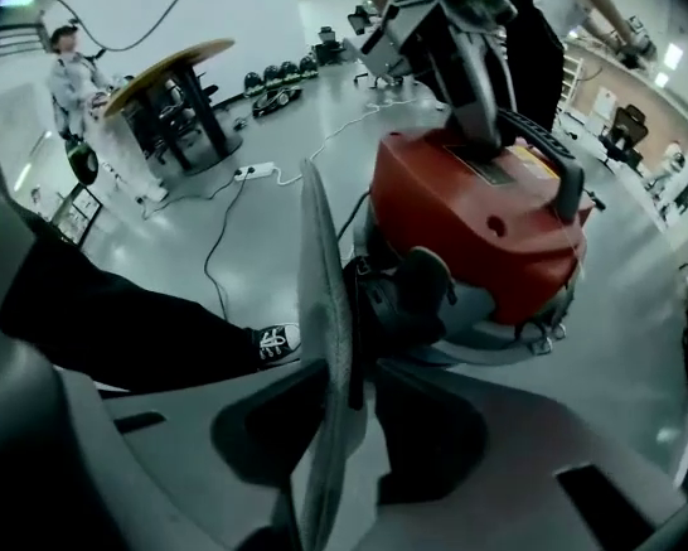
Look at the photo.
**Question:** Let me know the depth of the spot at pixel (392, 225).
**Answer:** 152mm

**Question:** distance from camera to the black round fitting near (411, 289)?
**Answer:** 121mm

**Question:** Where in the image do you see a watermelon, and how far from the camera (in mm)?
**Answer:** I can't answer that: there isn't a watermelon in the photo.

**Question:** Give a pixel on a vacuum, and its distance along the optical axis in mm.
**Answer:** (484, 216), 89mm

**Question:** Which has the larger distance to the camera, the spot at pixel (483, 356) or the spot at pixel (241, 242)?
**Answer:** the spot at pixel (241, 242)

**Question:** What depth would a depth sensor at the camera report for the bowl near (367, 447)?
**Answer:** I don't see any bowl in this image.

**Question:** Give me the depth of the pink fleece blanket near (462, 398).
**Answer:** I can't answer that: there isn't a pink fleece blanket in the photo.

